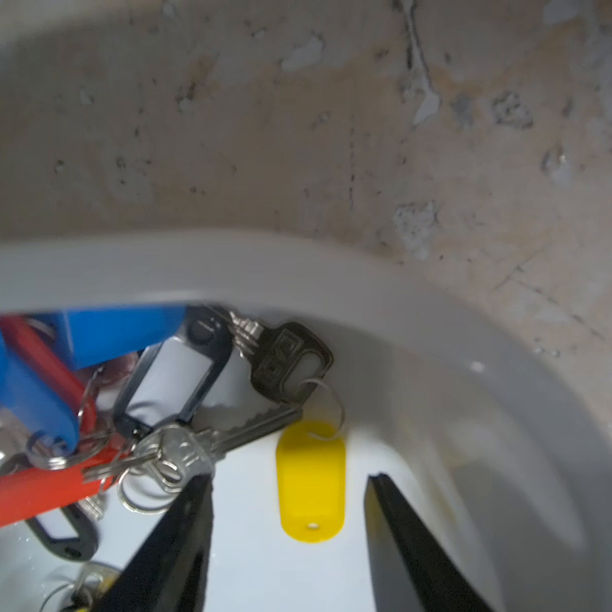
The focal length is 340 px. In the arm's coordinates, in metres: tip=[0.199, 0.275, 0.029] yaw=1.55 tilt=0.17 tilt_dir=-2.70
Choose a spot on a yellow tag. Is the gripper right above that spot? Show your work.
Yellow tag: pixel (312, 498)
Where the gripper would land: (279, 459)
Error right in the picture ≈ 0.011 m
Error up in the picture ≈ -0.013 m
Picture right, in the arm's axes = (cos(yaw), sin(yaw)) = (cos(1.55), sin(1.55)) = (0.021, 1.000)
Picture up, in the arm's axes = (-sin(yaw), cos(yaw)) = (-1.000, 0.021)
Move = error right × picture right + error up × picture up = 0.011 × (0.021, 1.000) + (-0.013) × (-1.000, 0.021) = (0.013, 0.011) m
New position = tip + move = (0.199, 0.275) + (0.013, 0.011) = (0.212, 0.286) m
Distance to move = √(0.013² + 0.011²) = 0.017 m
Lined up (within 0.02 m)? 0.017 < 0.02, so yes
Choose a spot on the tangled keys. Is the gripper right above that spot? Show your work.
Tangled keys: pixel (176, 450)
Where the gripper would land: (279, 459)
Error right in the picture ≈ -0.033 m
Error up in the picture ≈ -0.001 m
Picture right, in the arm's axes = (cos(yaw), sin(yaw)) = (cos(1.55), sin(1.55)) = (0.021, 1.000)
Picture up, in the arm's axes = (-sin(yaw), cos(yaw)) = (-1.000, 0.021)
Move = error right × picture right + error up × picture up = -0.033 × (0.021, 1.000) + (-0.001) × (-1.000, 0.021) = (0.000, -0.033) m
New position = tip + move = (0.199, 0.275) + (0.000, -0.033) = (0.199, 0.242) m
Distance to move = √(0.000² + (-0.033)²) = 0.033 m
Lined up (within 0.02 m)? 0.033 ≥ 0.02, so no
